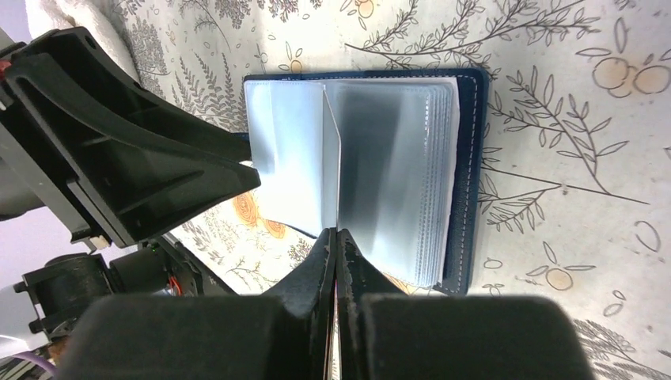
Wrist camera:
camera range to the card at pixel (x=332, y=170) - 18.5 centimeters.
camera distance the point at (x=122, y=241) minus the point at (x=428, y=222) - 2.8 centimeters.
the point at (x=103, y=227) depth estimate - 17.8 centimeters.
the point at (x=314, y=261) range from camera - 10.2 centimeters.
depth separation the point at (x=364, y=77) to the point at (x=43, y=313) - 19.5 centimeters.
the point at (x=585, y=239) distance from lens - 12.4 centimeters.
